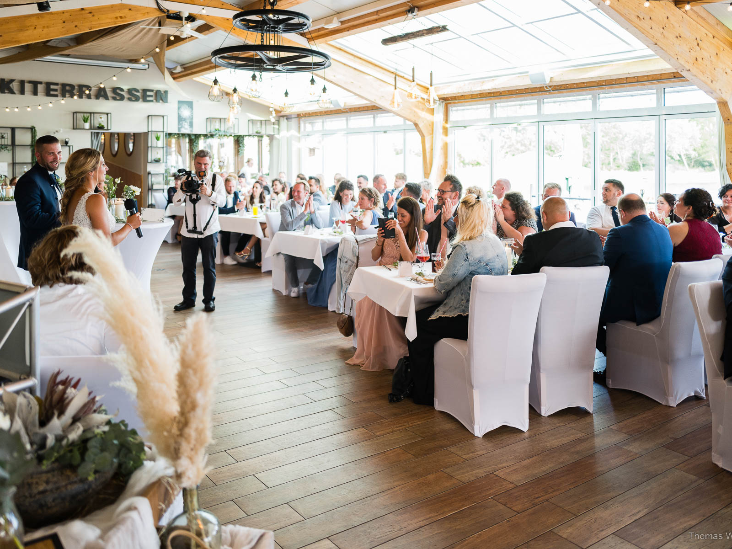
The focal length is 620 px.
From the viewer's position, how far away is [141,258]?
506 cm

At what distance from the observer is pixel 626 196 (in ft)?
13.7

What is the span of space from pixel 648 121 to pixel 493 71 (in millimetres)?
2763

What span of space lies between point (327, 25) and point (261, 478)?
8.46 meters

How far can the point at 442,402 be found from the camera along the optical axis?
3820 mm

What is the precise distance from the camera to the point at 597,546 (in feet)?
7.98

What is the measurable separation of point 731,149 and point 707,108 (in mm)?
1377

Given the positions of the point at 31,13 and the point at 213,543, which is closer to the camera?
the point at 213,543

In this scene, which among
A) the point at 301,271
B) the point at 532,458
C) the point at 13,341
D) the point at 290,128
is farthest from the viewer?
the point at 290,128

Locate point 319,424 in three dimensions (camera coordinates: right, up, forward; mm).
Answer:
(-269, -874, 3631)

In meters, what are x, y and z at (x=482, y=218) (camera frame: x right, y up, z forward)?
(0.70, 0.34, 3.78)

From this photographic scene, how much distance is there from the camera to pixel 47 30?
28.5 feet

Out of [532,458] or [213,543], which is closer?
[213,543]

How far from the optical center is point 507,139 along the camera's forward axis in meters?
12.1

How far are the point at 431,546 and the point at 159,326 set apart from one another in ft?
5.92

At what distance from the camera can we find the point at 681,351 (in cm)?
388

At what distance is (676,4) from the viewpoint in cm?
702

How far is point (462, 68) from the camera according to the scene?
451 inches

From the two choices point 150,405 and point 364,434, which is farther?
point 364,434

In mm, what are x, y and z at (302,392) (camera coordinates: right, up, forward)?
(-427, -792, 4182)

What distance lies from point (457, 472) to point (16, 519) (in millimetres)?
2368

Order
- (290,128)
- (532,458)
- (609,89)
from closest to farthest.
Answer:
(532,458) → (609,89) → (290,128)

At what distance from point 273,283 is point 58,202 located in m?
3.74
